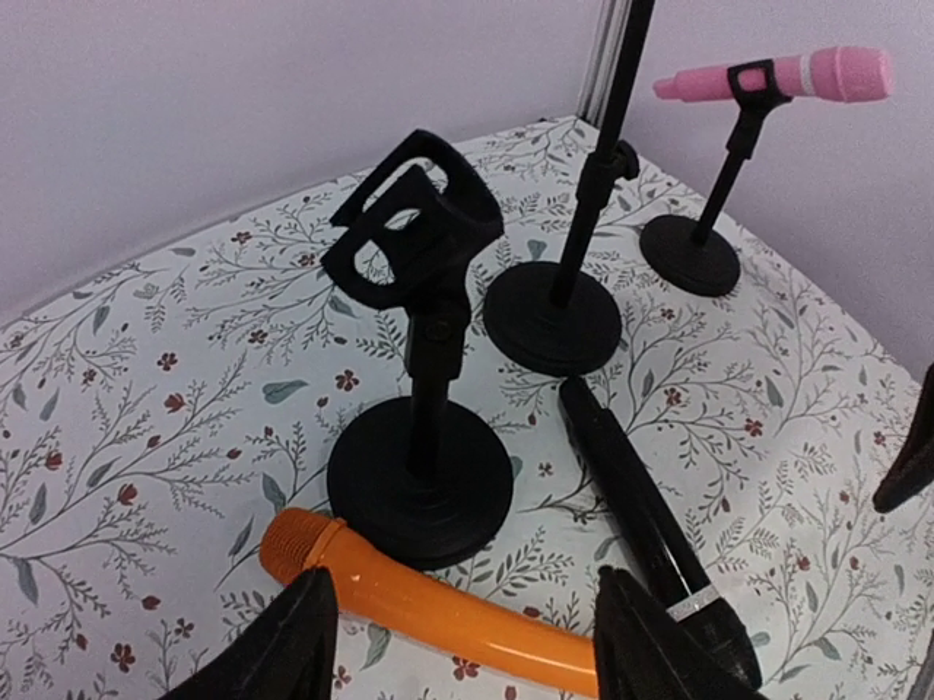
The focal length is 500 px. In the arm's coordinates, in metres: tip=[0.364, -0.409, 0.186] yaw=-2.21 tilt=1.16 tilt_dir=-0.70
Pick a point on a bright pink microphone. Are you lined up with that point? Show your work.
Bright pink microphone: pixel (841, 73)
Spot straight below the gripper: (423, 658)
Offset right in the image ≈ 0.262 m
Offset up in the image ≈ 0.283 m
Image right, in the arm's axes = (cos(yaw), sin(yaw)) = (cos(-2.21), sin(-2.21)) = (-0.597, -0.803)
Image up, in the arm's axes = (-sin(yaw), cos(yaw)) = (0.803, -0.597)
Move = offset right · image right + offset up · image up = 0.262 · (-0.597, -0.803) + 0.283 · (0.803, -0.597) = (0.071, -0.379) m
Target = tip + move = (0.364, -0.409) + (0.071, -0.379) = (0.435, -0.788) m
Distance to move = √(0.071² + (-0.379)²) = 0.386 m
Lined up (within 0.02 m)? 0.386 ≥ 0.02, so no
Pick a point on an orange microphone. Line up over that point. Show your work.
Orange microphone: pixel (377, 589)
Spot straight below the gripper: (423, 658)
Offset right in the image ≈ -0.025 m
Offset up in the image ≈ 0.030 m
Image right, in the arm's axes = (cos(yaw), sin(yaw)) = (cos(-2.21), sin(-2.21)) = (-0.597, -0.803)
Image up, in the arm's axes = (-sin(yaw), cos(yaw)) = (0.803, -0.597)
Move = offset right · image right + offset up · image up = -0.025 · (-0.597, -0.803) + 0.030 · (0.803, -0.597) = (0.039, 0.002) m
Target = tip + move = (0.364, -0.409) + (0.039, 0.002) = (0.403, -0.407) m
Distance to move = √(0.039² + 0.002²) = 0.039 m
Lined up before the move (within 0.02 m)? 0.039 ≥ 0.02, so no
